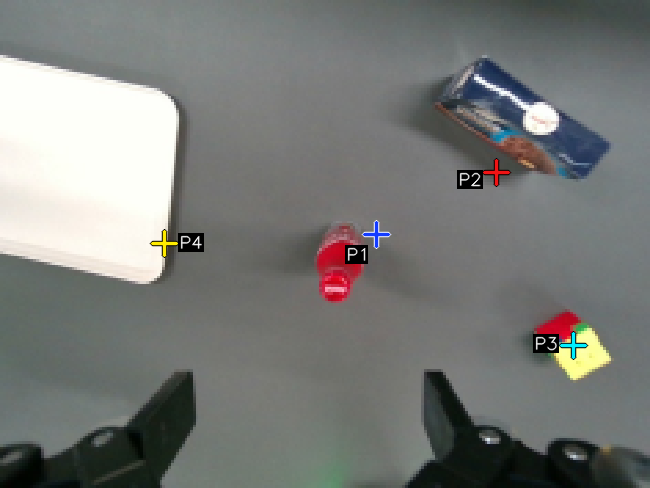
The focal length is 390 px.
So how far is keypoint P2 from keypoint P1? roughly 176 mm
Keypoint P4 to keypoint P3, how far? roughly 572 mm
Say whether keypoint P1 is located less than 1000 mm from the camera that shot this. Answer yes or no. yes
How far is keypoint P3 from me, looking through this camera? roughly 507 mm
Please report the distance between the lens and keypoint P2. roughly 510 mm
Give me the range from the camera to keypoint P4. roughly 556 mm
